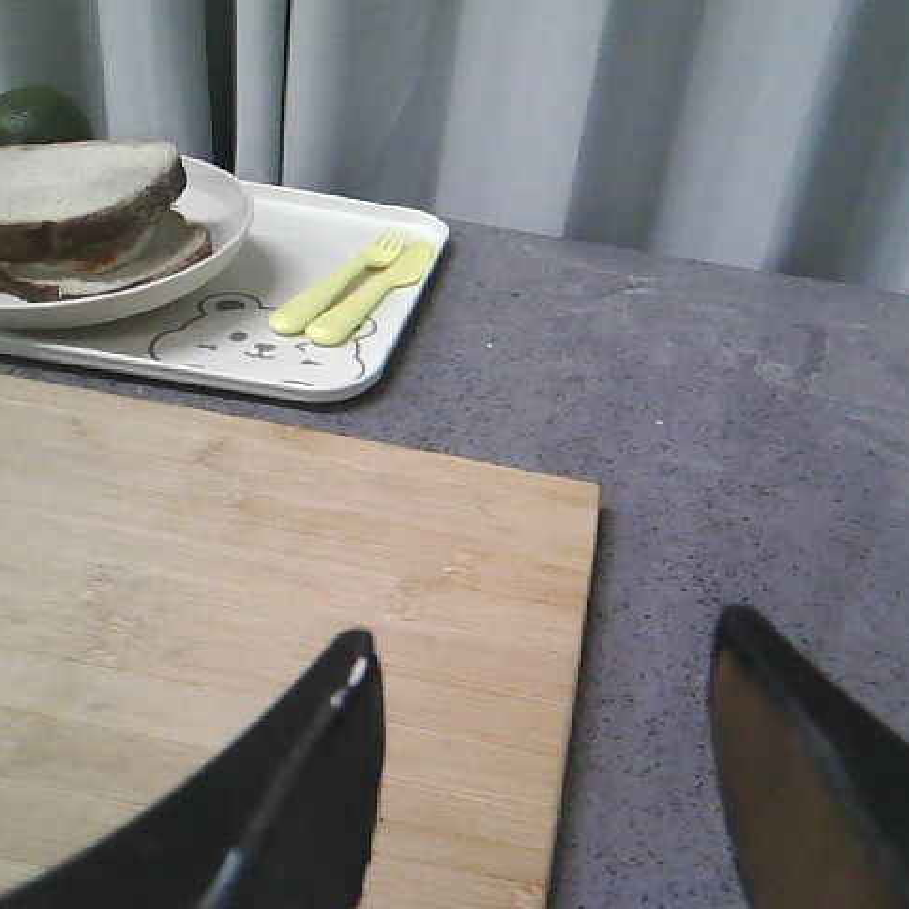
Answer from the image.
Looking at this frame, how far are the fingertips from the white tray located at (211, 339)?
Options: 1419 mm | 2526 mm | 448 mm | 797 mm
448 mm
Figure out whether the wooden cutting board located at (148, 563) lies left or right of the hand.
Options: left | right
left
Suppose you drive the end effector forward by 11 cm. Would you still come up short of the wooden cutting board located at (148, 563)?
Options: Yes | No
Yes
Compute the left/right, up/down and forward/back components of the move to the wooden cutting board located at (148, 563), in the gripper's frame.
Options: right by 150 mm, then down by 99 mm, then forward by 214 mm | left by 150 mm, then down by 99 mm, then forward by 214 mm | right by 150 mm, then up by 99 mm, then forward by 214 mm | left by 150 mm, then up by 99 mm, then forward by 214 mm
left by 150 mm, then down by 99 mm, then forward by 214 mm
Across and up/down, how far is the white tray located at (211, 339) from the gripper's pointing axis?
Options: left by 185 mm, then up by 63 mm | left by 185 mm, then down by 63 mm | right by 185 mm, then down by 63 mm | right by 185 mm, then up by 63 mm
left by 185 mm, then down by 63 mm
